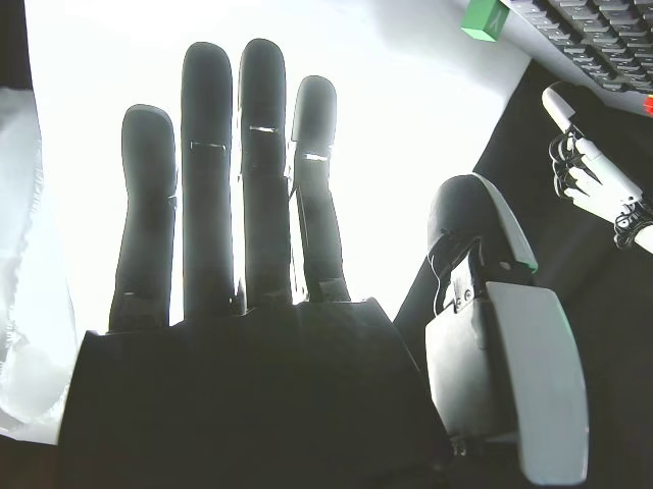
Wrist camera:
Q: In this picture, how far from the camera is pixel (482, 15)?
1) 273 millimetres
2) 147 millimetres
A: 1
